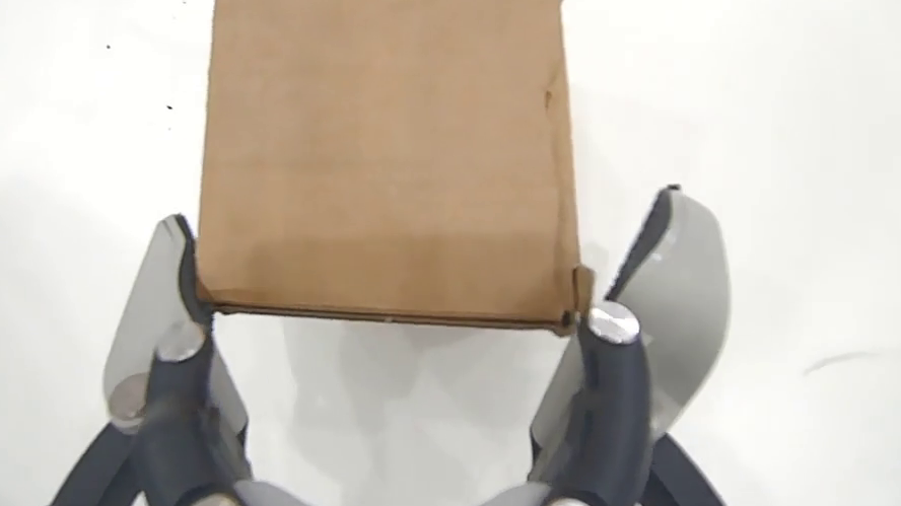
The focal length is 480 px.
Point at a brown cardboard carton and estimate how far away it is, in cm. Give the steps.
Pixel: (392, 159)
Edge pixels: (204, 160), (570, 134)
Apparent span = √((570 − 204)² + (160 − 134)²) = 367 px
True span ≈ 8.1 cm
Depth = focal length × true span / apparent span = 480 × 8.1 / 367 = 10.6 cm
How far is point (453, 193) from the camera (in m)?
0.10
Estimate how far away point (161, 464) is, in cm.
6.4
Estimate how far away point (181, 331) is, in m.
0.09
